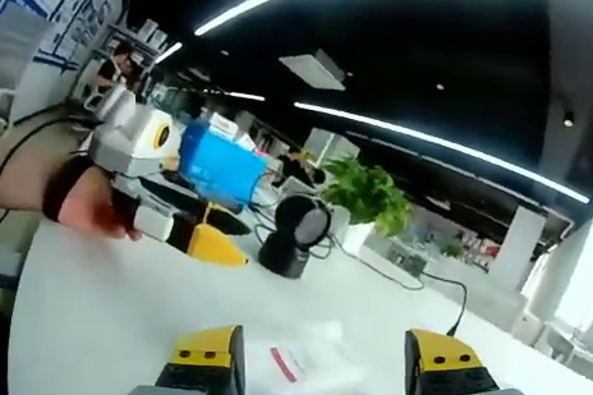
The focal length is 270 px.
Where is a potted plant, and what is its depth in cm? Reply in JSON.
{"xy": [363, 191], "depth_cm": 88.8}
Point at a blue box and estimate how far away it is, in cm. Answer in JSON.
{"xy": [224, 171], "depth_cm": 64.4}
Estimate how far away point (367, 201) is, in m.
0.886
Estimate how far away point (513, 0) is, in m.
1.302
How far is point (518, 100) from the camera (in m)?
2.309
